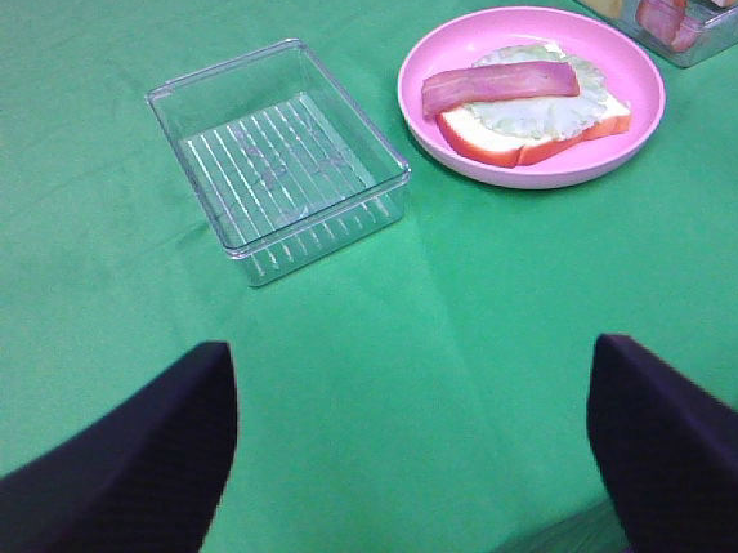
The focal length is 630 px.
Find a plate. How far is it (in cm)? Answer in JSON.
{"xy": [451, 47], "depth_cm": 56.9}
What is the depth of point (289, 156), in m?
0.51
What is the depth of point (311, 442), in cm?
36.1
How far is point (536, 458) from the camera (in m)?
0.35
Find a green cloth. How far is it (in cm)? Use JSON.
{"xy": [414, 366], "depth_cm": 38.8}
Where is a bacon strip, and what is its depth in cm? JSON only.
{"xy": [531, 79], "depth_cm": 51.1}
